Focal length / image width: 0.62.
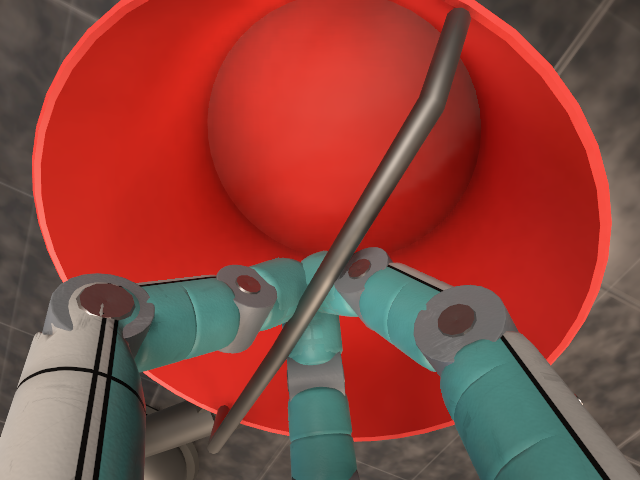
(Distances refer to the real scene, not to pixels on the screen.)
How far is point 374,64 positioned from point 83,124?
15.5 centimetres

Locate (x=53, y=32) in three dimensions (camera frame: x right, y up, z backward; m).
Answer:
(-0.357, 0.278, -0.545)

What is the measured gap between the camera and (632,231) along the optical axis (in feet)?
2.06

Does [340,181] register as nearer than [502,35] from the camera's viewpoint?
No

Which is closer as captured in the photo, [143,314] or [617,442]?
[143,314]

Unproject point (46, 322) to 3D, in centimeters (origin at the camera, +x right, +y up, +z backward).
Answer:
(-4.8, -1.4, -7.1)

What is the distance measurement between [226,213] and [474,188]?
6.47 inches

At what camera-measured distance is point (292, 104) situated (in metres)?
0.25

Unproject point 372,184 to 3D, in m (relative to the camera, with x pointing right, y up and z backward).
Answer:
(0.012, 0.013, -0.093)

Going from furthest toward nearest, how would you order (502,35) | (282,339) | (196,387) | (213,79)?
1. (213,79)
2. (196,387)
3. (282,339)
4. (502,35)

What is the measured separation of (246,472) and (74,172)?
979 millimetres

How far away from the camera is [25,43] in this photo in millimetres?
553

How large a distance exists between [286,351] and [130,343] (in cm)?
5.4

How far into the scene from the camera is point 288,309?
0.11m

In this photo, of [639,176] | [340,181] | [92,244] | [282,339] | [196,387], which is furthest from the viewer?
[639,176]

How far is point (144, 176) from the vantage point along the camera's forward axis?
20.7cm

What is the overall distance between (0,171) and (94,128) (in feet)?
2.11

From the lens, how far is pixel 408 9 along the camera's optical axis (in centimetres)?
21.5

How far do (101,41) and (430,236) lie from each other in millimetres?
223

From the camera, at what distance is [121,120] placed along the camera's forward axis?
6.72 inches

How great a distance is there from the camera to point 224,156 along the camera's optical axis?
276 mm

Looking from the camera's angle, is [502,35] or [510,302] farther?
[510,302]

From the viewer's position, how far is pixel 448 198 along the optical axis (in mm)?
270
